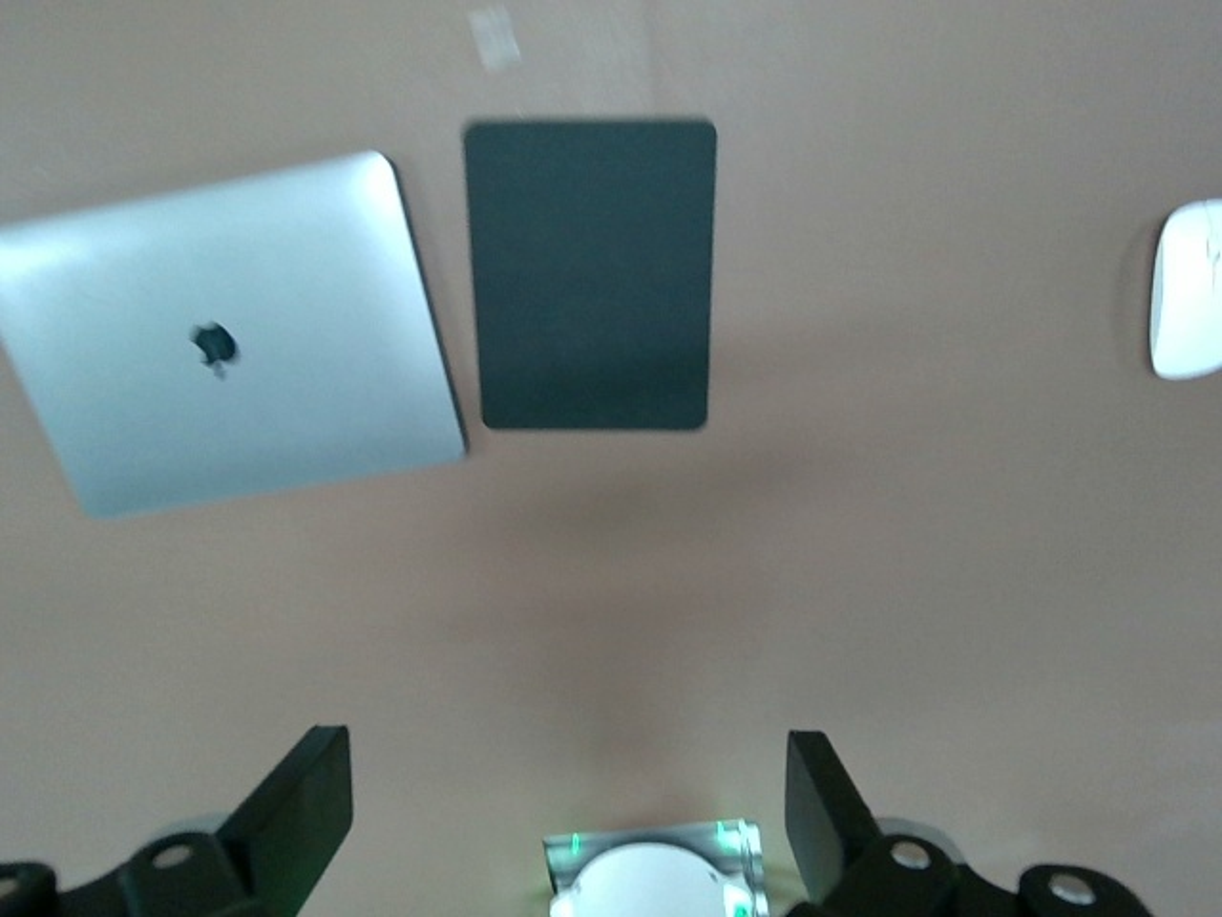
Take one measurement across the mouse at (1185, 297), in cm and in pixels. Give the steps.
Real span ≈ 11.5 cm
Edge pixels: (1185, 205), (1185, 379)
Span in the image = 379 − 205 = 174 px
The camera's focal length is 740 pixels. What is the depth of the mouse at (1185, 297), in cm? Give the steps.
Distance = focal length × real span / span in the image = 740 × 11.5 / 174 = 48.9 cm
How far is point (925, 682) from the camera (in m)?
0.610
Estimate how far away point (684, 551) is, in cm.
57.3
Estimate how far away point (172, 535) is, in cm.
58.1
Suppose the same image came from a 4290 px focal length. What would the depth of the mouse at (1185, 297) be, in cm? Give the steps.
Distance = focal length × real span / span in the image = 4290 × 11.5 / 174 = 283.5 cm
